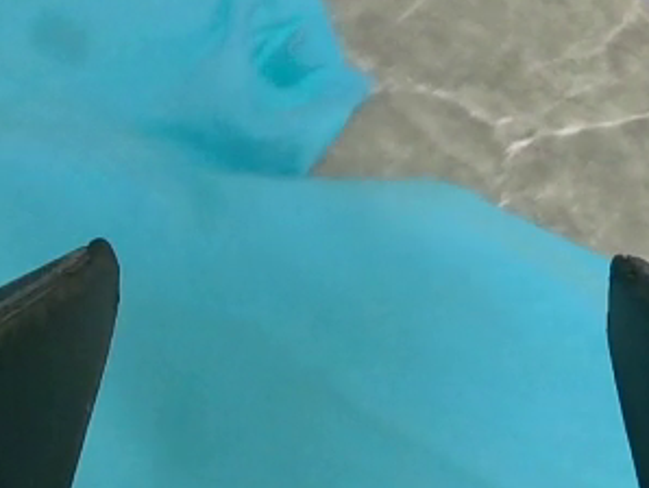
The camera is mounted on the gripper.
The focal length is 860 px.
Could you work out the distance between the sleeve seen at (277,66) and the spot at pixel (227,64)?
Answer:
~2.5 cm
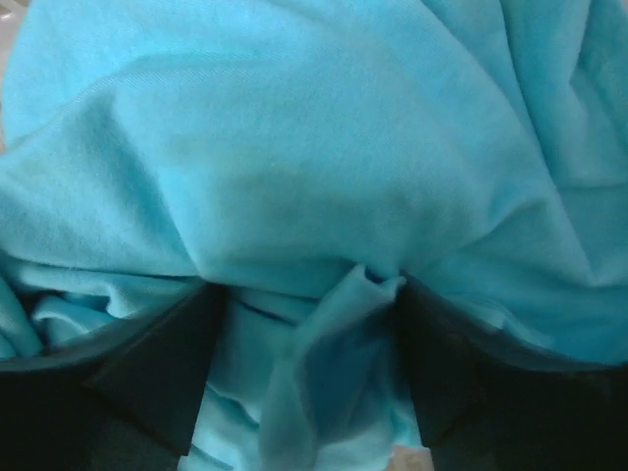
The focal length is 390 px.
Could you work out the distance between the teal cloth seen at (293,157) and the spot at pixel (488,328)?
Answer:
~6.6 cm
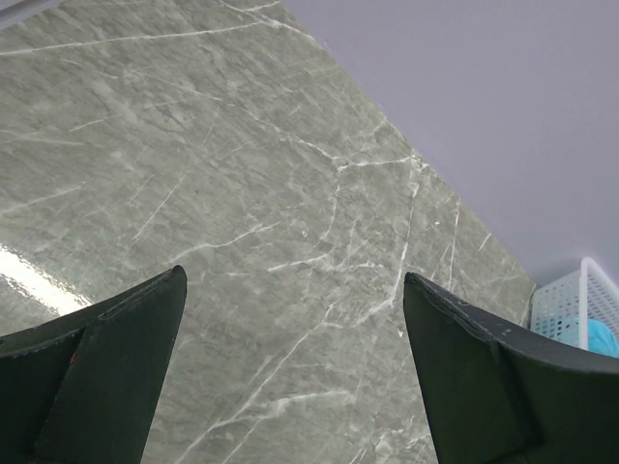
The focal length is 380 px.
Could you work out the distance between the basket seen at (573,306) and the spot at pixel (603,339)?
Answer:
~16.9 cm
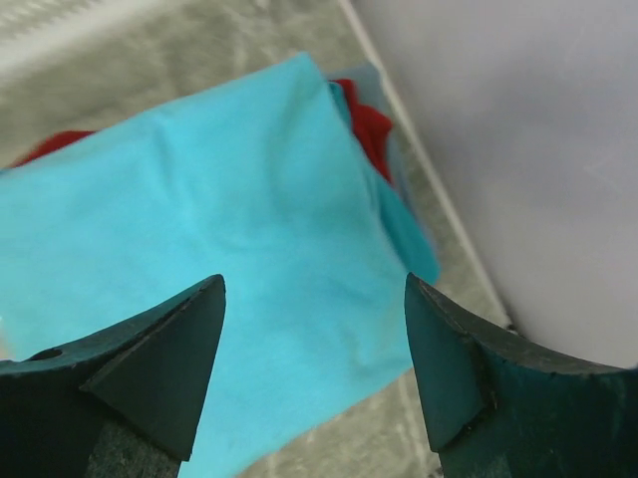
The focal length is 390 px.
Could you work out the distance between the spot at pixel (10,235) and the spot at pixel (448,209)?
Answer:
~34.3 cm
